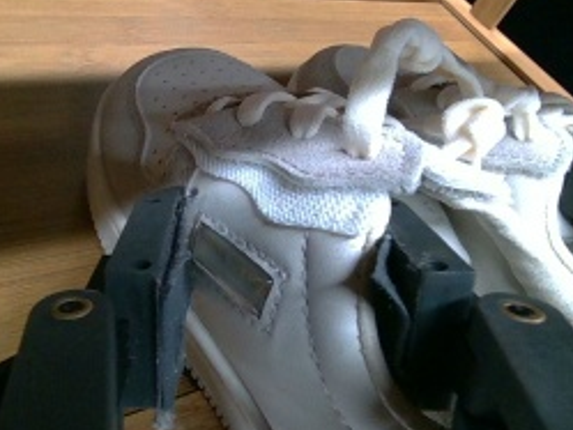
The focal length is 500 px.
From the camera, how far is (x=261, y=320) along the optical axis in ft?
0.295

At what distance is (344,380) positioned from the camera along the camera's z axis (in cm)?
8.4

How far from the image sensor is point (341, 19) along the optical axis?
0.286 meters

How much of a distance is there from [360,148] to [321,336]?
1.39 inches

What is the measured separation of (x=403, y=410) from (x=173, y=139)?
7.4 cm

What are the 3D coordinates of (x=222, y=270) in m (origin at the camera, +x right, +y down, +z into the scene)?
(-0.012, 0.010, 0.094)

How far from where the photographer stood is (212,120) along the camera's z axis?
0.108 metres

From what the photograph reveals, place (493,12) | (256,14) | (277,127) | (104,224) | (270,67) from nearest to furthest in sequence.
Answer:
1. (277,127)
2. (104,224)
3. (270,67)
4. (256,14)
5. (493,12)

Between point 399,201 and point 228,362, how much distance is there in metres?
0.045

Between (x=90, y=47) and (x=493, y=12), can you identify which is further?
(x=493, y=12)

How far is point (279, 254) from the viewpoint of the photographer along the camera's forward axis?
0.090 meters

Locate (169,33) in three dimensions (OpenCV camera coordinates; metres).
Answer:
(-0.053, -0.082, 0.216)

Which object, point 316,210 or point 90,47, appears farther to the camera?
point 90,47

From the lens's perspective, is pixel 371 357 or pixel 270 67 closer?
pixel 371 357

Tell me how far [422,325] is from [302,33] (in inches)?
8.34

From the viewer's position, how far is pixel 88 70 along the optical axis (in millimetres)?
183

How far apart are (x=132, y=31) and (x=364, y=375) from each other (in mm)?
181

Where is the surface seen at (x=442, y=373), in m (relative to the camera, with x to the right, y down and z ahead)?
(0.025, 0.025, 0.084)

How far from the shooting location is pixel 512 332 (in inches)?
2.75

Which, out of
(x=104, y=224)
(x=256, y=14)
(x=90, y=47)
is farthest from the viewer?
(x=256, y=14)

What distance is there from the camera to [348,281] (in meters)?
0.088

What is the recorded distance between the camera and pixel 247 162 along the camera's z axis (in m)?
0.096
